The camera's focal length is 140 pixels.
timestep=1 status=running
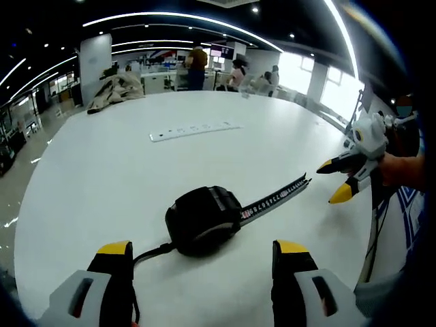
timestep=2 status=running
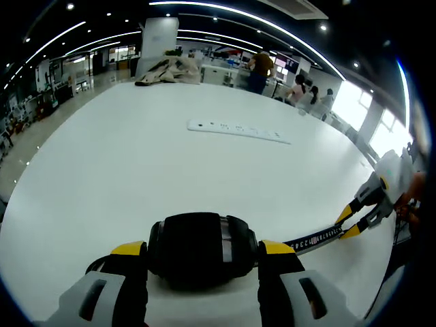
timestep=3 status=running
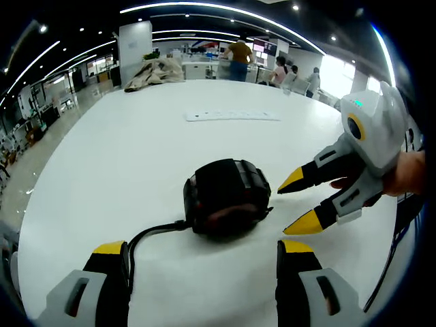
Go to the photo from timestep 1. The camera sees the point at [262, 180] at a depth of 29.1 cm.
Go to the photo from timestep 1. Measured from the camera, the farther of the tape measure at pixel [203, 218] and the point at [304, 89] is the point at [304, 89].
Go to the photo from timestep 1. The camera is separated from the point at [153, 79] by 245.0 cm.
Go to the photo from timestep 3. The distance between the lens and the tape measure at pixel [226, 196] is 10.9 cm.
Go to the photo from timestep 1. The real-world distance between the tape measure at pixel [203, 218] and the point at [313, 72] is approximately 553.8 cm.
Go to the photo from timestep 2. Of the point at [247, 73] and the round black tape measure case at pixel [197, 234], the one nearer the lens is the round black tape measure case at pixel [197, 234].
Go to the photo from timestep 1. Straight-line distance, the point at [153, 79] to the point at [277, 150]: 314.0 cm.
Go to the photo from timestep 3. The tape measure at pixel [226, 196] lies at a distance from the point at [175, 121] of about 30.0 cm.
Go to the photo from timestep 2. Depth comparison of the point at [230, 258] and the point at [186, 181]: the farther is the point at [186, 181].
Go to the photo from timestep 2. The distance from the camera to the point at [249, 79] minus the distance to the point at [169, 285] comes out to 231.7 cm.
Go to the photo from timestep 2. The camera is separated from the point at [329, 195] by 25.1 cm.
